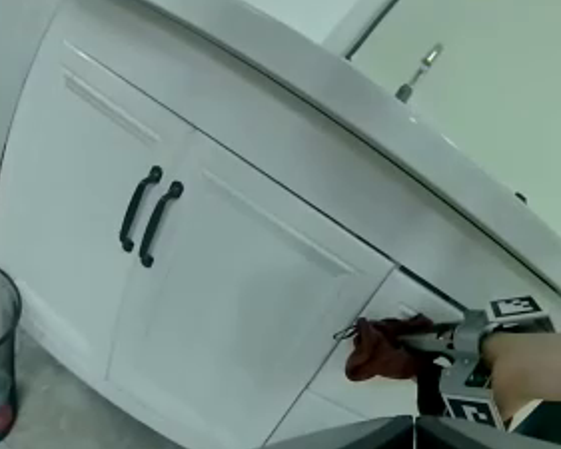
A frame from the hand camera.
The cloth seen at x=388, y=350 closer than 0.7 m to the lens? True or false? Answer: True.
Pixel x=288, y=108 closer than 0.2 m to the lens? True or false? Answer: False.
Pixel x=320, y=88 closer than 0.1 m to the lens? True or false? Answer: False.
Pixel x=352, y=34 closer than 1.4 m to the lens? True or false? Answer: True.
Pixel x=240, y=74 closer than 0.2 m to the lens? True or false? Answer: False.
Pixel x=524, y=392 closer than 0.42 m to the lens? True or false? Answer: True.
